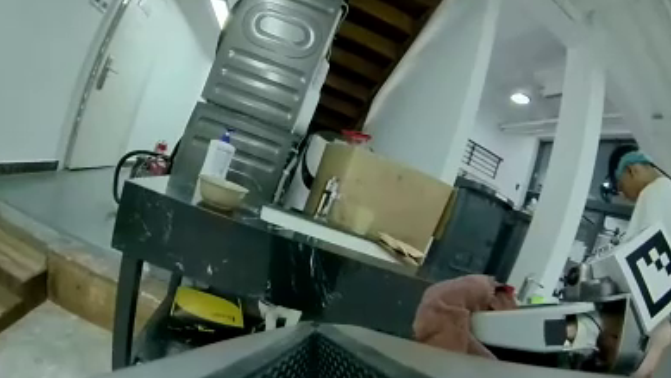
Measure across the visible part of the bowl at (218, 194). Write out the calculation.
Real size ≈ 9.3 cm
Opposite edges: (199, 186), (240, 200)
Apparent size = √((240 - 199)² + (200 - 186)²) = 43 px
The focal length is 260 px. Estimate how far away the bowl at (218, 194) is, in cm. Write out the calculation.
Distance from the camera = focal length · real size / apparent size = 260 · 9.3 / 43 = 56.2 cm
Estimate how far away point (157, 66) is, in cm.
285.9
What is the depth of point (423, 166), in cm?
153.0
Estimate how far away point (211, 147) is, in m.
0.863
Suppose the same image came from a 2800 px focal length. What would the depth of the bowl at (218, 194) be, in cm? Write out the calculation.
Distance from the camera = focal length · real size / apparent size = 2800 · 9.3 / 43 = 605.6 cm
